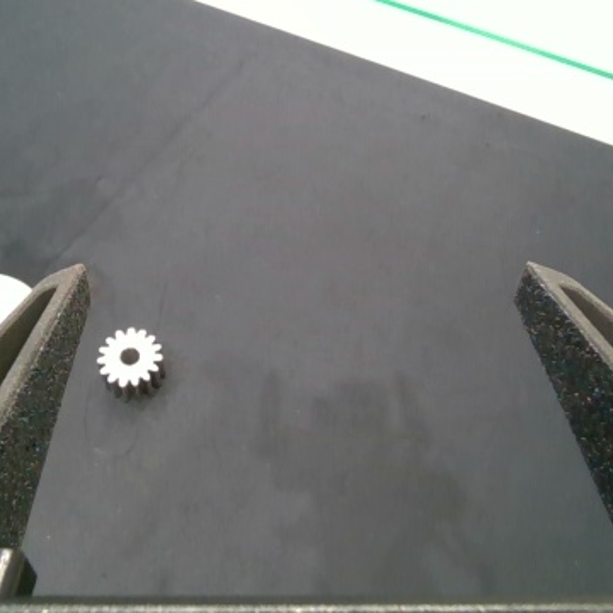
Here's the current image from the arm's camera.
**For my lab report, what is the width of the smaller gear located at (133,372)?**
Approx. 0.05 metres

